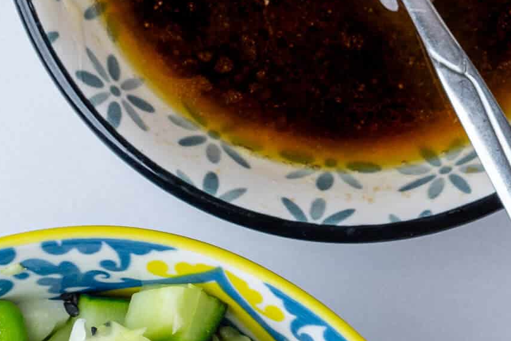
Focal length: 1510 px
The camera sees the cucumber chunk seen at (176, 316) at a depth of 12.5 in.
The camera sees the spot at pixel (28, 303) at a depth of 13.0 in.
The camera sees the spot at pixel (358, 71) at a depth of 14.0 in.
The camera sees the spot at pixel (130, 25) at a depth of 14.0 in.
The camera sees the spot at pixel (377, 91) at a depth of 14.0 in.
